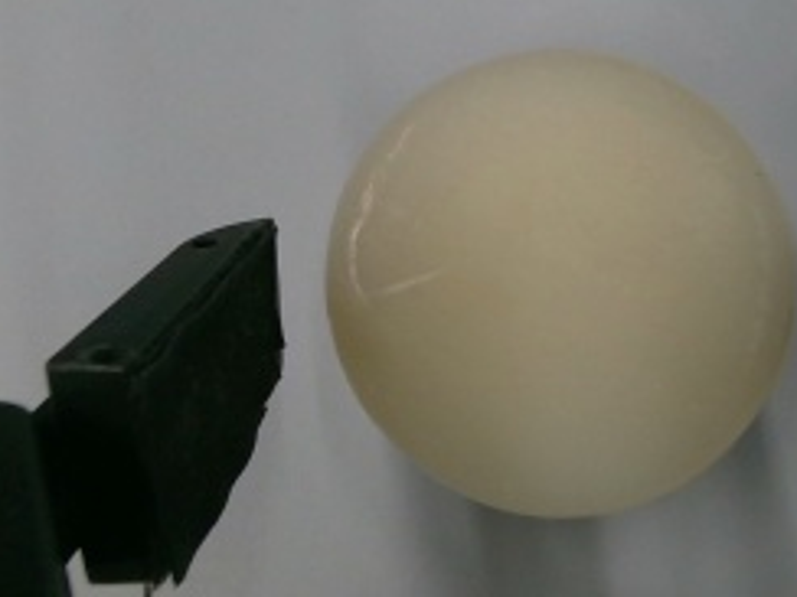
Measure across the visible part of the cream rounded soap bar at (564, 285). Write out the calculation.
True size ~ 6.2 cm
Opposite edges: (387, 130), (736, 435)
Size in pixels = sqrt((736 - 387)**2 + (435 - 130)**2) = 463 px
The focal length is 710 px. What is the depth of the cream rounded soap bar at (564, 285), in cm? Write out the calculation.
Distance = focal length * true size / size in pixels = 710 * 6.2 / 463 = 9.5 cm
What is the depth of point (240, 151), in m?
0.138
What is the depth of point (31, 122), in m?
0.143
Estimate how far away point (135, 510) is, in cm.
6.3
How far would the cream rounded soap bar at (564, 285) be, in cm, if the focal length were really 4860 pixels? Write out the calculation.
Distance = focal length * true size / size in pixels = 4860 * 6.2 / 463 = 65.1 cm
